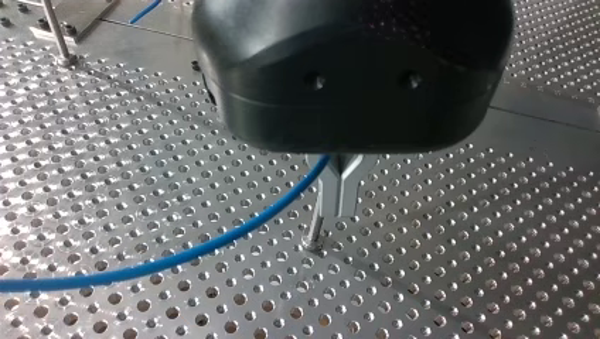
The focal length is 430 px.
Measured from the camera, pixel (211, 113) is 41.1 cm away.
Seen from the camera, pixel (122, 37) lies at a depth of 47.0 cm.
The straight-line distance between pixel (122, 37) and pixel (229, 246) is 28.7 cm.
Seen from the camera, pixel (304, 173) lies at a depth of 37.9 cm.
